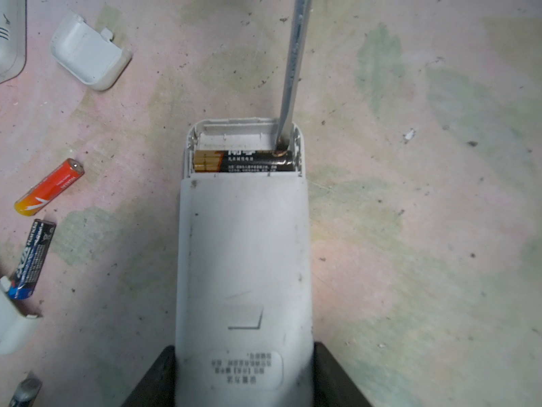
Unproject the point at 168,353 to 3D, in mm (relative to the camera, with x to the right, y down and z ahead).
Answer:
(-39, 53, 79)

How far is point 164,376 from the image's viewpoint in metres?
0.07

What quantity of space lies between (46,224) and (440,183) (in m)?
0.20

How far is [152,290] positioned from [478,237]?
146 millimetres

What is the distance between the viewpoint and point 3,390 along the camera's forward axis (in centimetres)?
10.4

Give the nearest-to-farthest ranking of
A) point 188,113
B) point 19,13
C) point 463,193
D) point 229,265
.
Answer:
point 229,265
point 463,193
point 188,113
point 19,13

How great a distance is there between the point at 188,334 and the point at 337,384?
0.05 m

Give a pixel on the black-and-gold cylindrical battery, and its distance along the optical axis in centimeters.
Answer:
(243,161), 9.8 centimeters

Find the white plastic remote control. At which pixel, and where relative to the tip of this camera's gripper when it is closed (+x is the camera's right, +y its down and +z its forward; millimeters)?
(243,247), offset (2, -42, -4)

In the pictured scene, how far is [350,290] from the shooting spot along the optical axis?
0.331 ft

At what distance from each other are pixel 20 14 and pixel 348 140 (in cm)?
24.2

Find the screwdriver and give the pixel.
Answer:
(293, 71)

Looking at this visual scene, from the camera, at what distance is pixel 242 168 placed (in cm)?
9.6

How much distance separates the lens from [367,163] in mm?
111

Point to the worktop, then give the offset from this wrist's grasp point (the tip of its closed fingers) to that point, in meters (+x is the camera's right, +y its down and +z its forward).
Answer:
(436, 211), offset (0.081, -0.054, 0.016)

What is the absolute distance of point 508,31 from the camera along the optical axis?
11.8 cm

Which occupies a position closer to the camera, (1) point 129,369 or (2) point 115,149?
(1) point 129,369

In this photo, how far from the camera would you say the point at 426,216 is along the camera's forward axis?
0.10 metres

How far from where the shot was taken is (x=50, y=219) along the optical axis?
0.12m

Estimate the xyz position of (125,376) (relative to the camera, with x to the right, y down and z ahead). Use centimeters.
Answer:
(-7.4, 8.2, 10.1)

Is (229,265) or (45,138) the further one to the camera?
(45,138)
